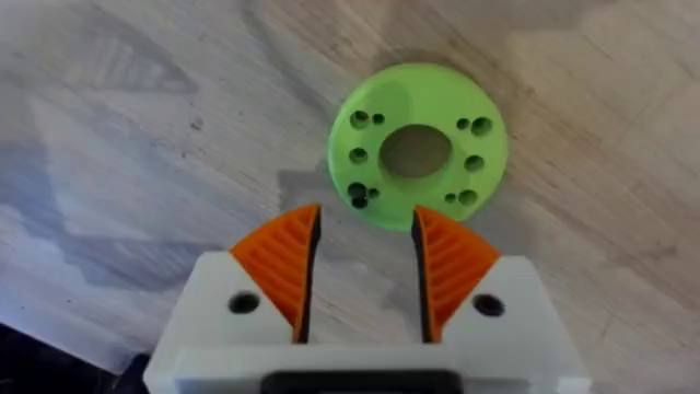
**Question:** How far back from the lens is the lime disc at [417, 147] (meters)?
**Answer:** 0.213 m

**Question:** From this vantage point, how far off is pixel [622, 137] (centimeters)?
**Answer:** 20.3 cm

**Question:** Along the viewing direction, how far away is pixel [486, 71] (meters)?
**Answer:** 0.195 m

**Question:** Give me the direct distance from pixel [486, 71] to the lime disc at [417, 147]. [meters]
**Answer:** 0.050 m

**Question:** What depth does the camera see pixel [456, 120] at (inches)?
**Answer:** 7.4 in

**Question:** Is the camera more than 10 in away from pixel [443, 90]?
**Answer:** no

